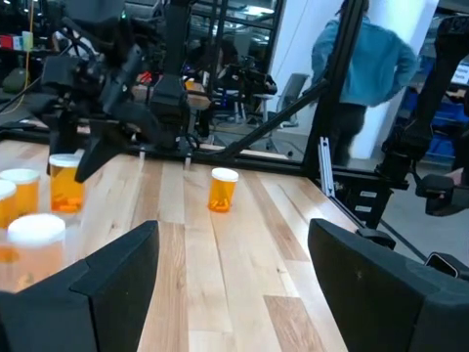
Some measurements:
The round white cap located at <37, 229> is roughly 46 mm across.
The distance from the camera to the round white cap located at <37, 229> is 282 mm.
